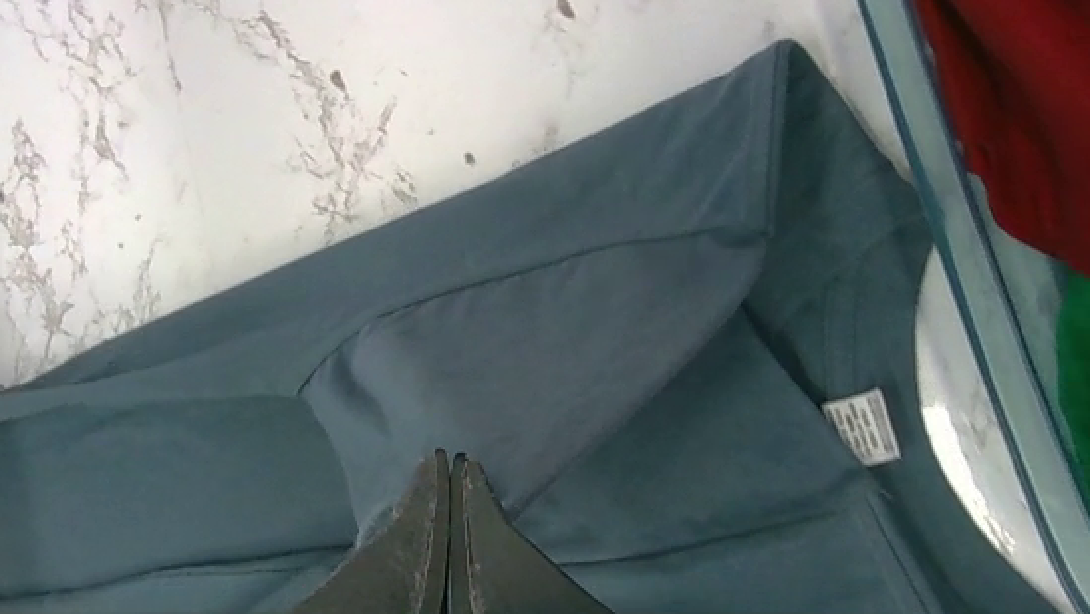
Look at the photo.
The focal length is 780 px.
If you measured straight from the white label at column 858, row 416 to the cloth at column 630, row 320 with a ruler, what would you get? Roughly 0.094 m in a straight line.
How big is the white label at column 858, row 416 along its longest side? 0.027 m, roughly.
